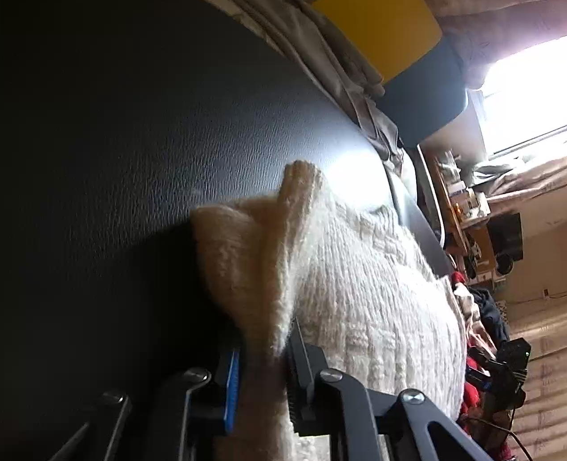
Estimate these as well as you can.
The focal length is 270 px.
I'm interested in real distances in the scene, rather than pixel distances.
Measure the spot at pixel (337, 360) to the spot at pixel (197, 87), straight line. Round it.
Approximately 0.19 m.
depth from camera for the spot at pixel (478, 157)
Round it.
Approximately 1.48 m.
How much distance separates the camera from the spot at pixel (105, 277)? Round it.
Approximately 0.09 m.
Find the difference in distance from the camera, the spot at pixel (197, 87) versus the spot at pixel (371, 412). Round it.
Approximately 0.11 m.
